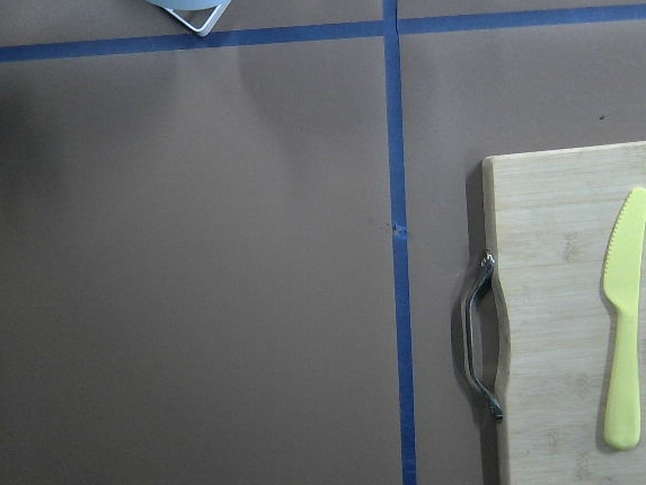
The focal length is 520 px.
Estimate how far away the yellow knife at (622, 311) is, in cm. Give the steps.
Actual size ≈ 16.6 cm
Edges: (619, 449), (625, 199)
Apparent size = √((625 - 619)² + (449 - 199)²) = 250 px
Distance = focal length · actual size / apparent size = 520 · 16.6 / 250 = 34.5 cm
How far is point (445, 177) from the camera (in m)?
0.349
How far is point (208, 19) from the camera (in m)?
0.332
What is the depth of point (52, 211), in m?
0.352
